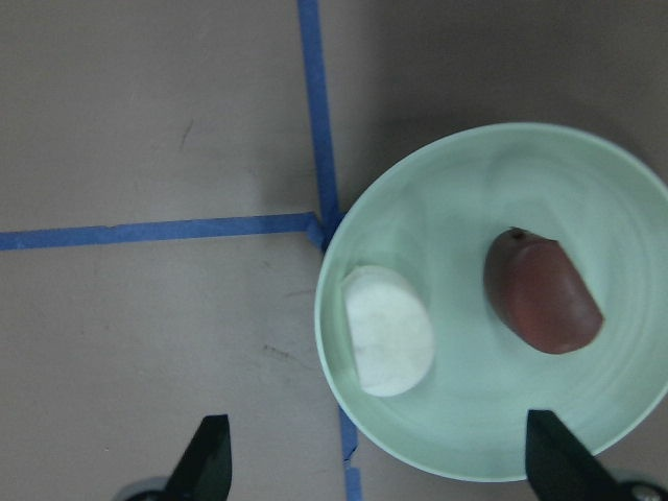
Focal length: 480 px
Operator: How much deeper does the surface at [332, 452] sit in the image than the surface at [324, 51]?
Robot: 6.2 centimeters.
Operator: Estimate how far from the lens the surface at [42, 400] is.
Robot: 28.7 centimeters.
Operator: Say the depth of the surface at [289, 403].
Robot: 29.1 centimeters.
